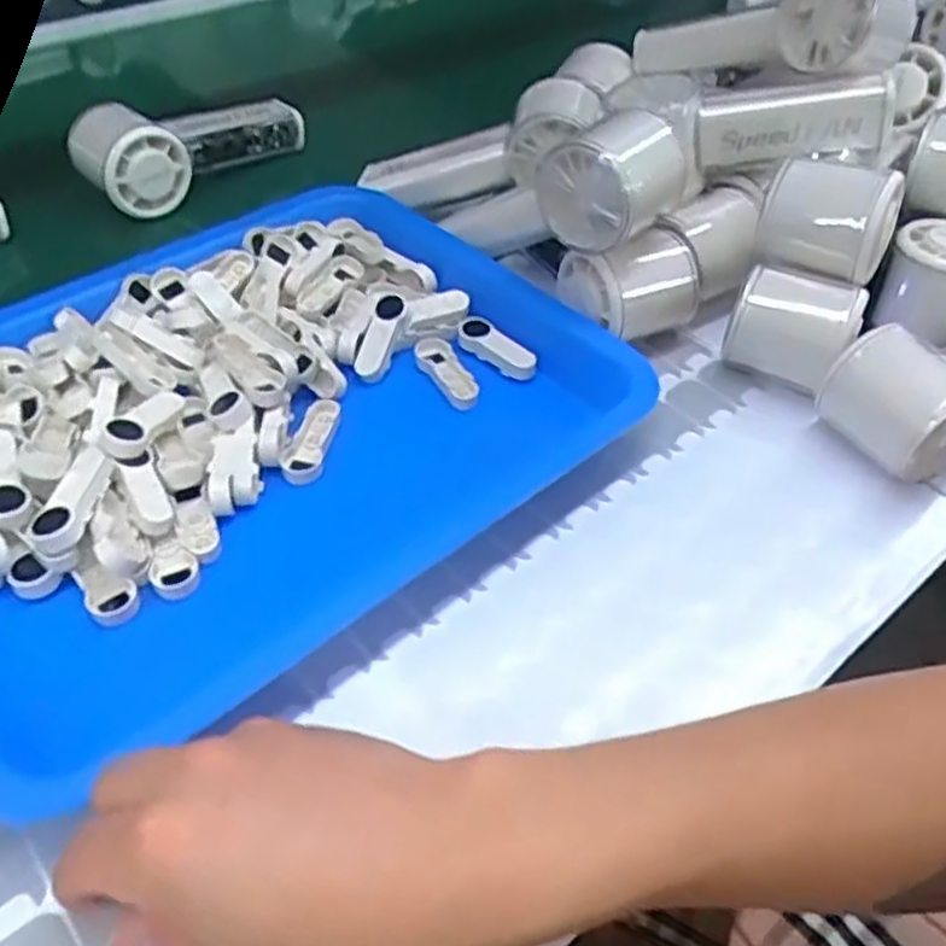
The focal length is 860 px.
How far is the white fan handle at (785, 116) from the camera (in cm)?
47.4
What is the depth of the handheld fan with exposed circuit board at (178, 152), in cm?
58.1
